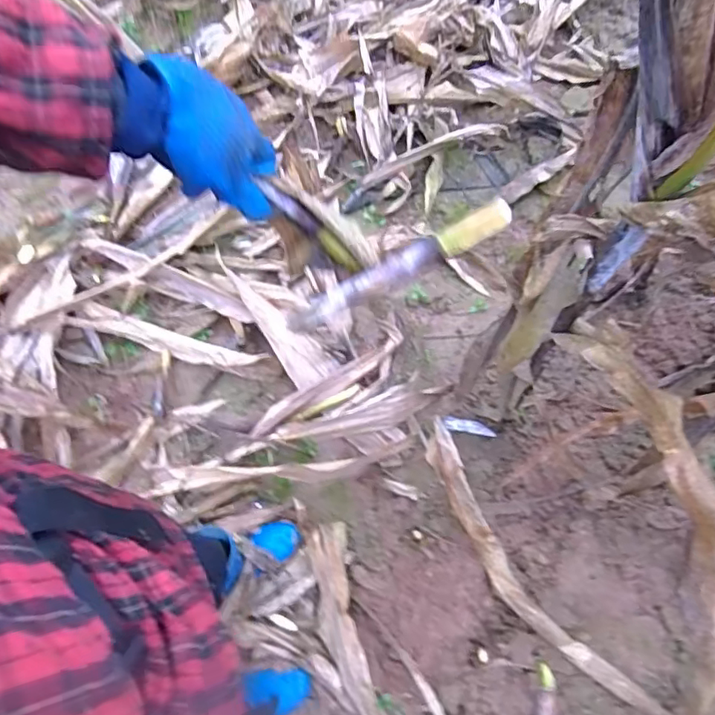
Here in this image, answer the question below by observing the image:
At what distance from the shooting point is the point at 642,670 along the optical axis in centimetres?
105.5

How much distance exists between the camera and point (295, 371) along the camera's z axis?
1.32m

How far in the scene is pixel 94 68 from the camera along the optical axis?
0.33 m

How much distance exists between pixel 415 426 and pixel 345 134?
0.88m

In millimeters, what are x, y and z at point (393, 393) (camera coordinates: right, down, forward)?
(81, 80, 1294)

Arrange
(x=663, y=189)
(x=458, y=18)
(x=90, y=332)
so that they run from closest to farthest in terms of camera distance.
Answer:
(x=663, y=189) → (x=90, y=332) → (x=458, y=18)

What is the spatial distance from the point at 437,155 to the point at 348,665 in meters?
1.28

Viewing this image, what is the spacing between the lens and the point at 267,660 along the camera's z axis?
3.567 ft

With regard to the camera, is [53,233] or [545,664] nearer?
[545,664]

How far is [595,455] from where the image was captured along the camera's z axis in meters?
1.24

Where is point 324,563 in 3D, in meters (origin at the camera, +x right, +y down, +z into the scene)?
(-0.063, 0.397, 1.120)

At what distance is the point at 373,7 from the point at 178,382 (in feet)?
4.75

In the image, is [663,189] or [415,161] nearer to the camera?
[663,189]

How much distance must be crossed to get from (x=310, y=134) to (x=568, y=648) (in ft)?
4.71

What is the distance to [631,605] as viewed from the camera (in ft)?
3.67

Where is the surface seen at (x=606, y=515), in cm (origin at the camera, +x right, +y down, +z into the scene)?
(51.1, 32.5, 118.2)

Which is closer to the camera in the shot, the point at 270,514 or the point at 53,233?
the point at 270,514

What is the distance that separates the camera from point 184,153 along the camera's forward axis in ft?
1.31

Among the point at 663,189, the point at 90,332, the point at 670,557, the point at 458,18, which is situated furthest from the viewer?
the point at 458,18

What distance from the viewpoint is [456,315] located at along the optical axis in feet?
4.87

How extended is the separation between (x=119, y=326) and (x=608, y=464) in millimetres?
1107

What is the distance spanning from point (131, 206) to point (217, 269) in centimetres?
29.4

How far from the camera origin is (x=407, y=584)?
110.4cm
